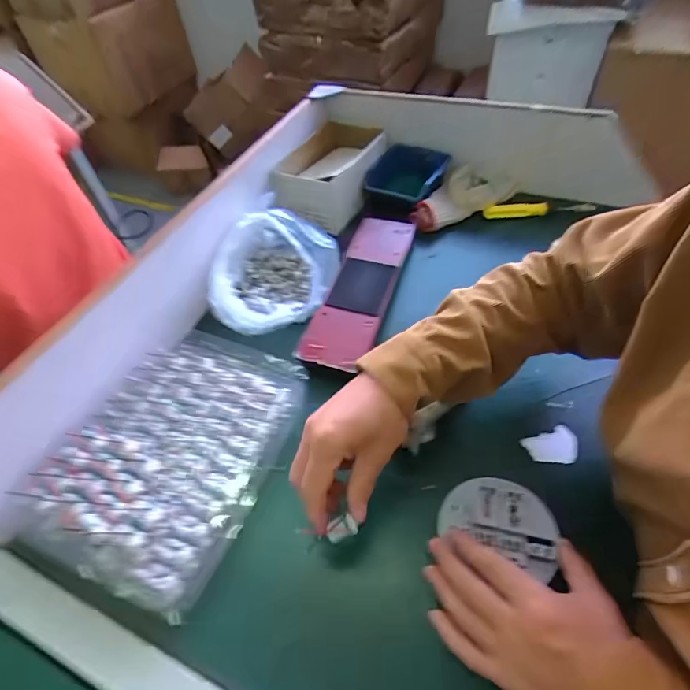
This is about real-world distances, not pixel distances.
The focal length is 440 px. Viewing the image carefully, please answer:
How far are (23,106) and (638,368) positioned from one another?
0.816m

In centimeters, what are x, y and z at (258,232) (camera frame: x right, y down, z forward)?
(-12.9, -16.7, 65.3)

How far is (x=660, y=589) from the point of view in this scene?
0.317 metres

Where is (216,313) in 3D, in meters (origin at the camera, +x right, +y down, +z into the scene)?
(-0.168, -0.042, 0.572)

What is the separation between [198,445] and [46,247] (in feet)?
1.497

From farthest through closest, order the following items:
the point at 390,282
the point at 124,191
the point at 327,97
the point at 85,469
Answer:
1. the point at 124,191
2. the point at 327,97
3. the point at 390,282
4. the point at 85,469

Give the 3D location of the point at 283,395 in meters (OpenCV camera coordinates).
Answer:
(-0.069, 0.057, 0.490)

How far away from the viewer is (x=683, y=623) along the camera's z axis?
0.931 ft

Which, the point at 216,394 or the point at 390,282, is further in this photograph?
the point at 390,282

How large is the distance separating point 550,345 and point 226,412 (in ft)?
1.116

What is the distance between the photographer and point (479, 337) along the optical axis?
1.285 feet

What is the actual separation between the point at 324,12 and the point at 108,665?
1.589 m

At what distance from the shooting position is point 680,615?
0.287 meters

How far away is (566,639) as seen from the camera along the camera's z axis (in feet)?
1.020

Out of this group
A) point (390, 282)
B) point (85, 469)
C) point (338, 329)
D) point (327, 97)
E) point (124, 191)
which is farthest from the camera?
point (124, 191)

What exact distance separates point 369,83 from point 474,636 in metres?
1.644

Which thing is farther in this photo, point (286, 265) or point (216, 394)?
point (286, 265)

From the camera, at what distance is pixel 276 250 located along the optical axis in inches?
26.15

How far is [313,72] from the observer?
1.477 meters

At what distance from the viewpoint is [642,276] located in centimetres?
32.2

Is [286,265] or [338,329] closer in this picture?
[338,329]

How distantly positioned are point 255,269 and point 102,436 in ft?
1.035

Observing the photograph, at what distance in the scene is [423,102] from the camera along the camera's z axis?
710mm
